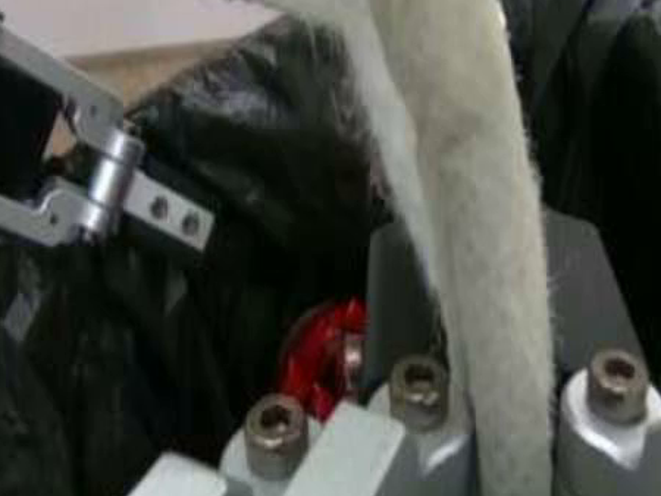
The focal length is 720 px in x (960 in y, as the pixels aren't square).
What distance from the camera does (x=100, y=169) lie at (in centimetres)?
21.5

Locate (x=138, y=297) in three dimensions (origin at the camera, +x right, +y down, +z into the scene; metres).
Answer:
(-0.061, 0.012, 0.241)

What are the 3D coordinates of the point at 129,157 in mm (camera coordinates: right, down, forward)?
(-59, -21, 221)

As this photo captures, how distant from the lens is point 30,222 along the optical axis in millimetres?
205

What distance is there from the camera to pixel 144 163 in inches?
9.13

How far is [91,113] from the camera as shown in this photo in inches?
8.39

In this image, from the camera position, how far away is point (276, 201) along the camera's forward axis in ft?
0.836

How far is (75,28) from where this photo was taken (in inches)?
33.29

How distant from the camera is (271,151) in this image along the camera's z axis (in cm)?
24.9

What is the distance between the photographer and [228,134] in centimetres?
24.5

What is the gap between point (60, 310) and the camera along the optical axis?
22.8 cm
